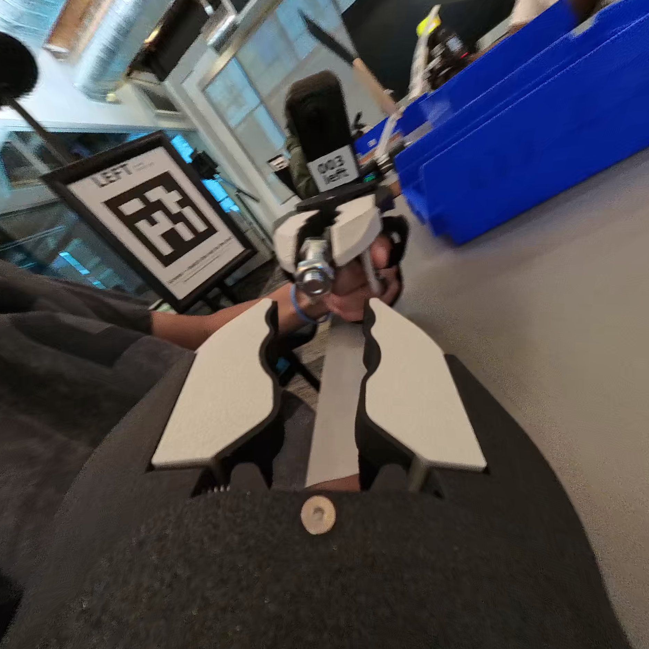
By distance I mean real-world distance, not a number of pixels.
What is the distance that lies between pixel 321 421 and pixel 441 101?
0.903 meters

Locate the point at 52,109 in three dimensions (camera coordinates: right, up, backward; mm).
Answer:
(-2325, 1833, -2349)

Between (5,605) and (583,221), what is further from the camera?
(583,221)

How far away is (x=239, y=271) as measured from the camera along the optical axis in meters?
4.651

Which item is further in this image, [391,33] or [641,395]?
[391,33]

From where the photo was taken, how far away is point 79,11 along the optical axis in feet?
8.754

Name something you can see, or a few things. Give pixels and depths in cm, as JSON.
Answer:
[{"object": "hex nut", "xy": [311, 268], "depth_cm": 13.3}]

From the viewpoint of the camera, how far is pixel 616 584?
0.096 m

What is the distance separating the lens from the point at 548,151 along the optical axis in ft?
0.865

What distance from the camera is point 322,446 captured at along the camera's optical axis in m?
0.220

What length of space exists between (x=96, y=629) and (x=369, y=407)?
5.9 cm

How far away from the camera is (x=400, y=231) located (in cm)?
19.8

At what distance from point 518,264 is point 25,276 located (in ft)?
1.744

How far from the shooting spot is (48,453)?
0.214 metres

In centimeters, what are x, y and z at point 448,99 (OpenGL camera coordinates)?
(31.4, 56.7, -70.2)

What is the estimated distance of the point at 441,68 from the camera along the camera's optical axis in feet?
3.062

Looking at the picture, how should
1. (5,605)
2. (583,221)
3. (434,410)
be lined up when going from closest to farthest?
(434,410)
(5,605)
(583,221)

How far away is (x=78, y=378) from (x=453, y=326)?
0.347 meters
